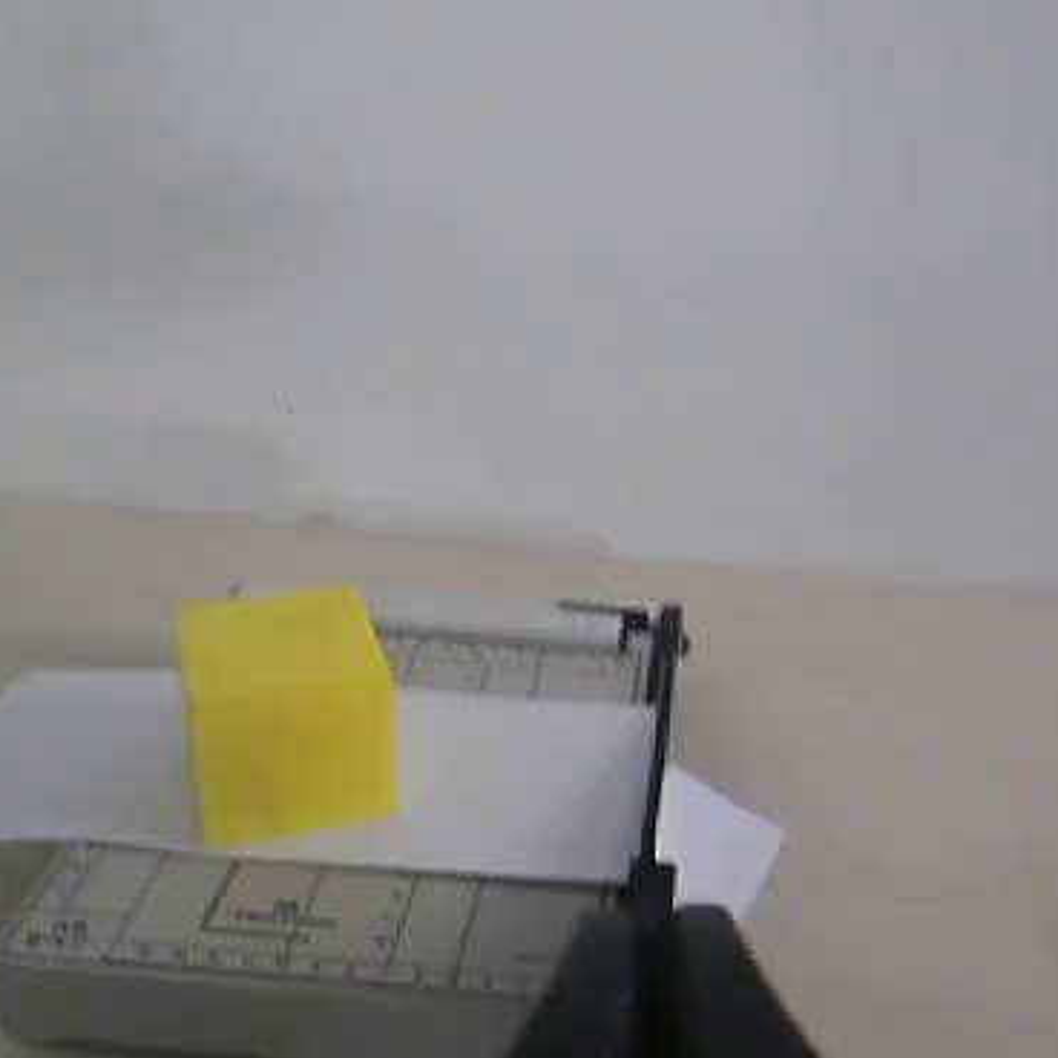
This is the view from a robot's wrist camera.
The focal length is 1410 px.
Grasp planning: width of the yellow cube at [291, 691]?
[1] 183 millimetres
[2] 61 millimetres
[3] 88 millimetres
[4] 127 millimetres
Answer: 2
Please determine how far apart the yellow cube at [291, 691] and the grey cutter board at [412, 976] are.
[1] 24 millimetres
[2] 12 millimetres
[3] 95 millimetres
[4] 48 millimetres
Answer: 3
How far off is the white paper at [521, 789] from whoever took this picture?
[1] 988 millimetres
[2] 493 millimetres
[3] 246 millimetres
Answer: 2
